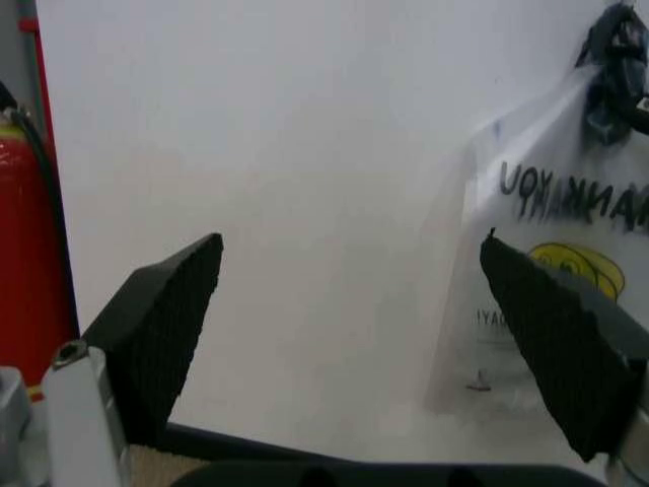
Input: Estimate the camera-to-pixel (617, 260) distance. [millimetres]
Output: It's 423 millimeters away.
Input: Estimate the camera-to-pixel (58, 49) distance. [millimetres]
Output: It's 488 millimeters away.
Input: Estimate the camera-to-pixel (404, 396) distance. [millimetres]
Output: It's 550 millimeters away.
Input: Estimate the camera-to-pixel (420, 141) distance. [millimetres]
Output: It's 459 millimeters away.
